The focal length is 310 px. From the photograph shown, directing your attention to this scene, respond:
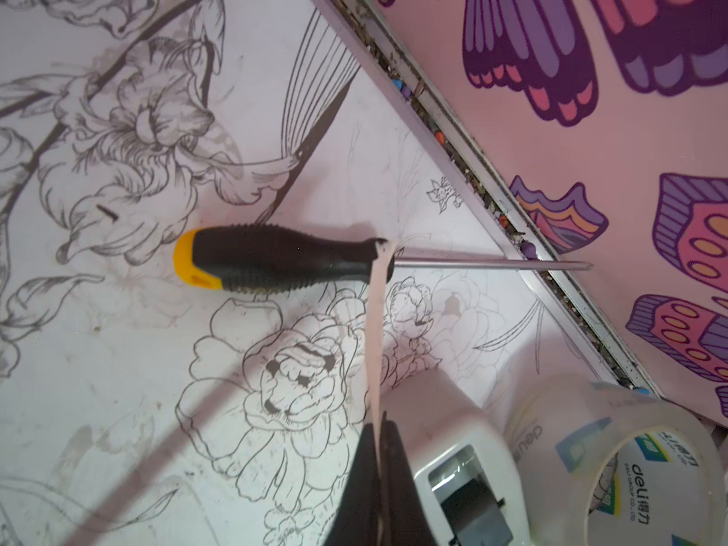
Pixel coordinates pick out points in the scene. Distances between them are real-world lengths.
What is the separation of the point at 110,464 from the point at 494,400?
0.654ft

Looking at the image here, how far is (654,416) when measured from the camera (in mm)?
148

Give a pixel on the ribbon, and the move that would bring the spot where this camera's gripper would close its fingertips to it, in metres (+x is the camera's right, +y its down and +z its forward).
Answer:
(376, 340), offset (0.004, -0.014, 0.076)

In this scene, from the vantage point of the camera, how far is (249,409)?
160mm

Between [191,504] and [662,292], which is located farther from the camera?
[662,292]

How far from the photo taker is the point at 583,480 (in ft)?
0.459

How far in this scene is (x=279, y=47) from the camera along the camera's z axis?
0.165 m

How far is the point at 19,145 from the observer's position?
14.4cm

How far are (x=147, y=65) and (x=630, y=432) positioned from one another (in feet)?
0.950

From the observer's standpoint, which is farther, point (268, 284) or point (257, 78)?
point (257, 78)

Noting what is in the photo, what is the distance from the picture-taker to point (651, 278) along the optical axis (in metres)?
0.192

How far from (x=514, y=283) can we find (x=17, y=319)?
0.827 ft

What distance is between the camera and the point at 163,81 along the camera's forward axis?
15.5cm

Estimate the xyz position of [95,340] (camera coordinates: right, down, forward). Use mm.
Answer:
(-124, 29, 149)

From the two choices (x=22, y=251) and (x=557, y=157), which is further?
(x=557, y=157)

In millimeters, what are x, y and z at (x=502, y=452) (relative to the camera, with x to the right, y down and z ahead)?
(60, 73, 132)

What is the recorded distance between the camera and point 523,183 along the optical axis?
22.4cm

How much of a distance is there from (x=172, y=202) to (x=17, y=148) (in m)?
0.065

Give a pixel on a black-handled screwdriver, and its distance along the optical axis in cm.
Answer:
(280, 260), 13.6 cm
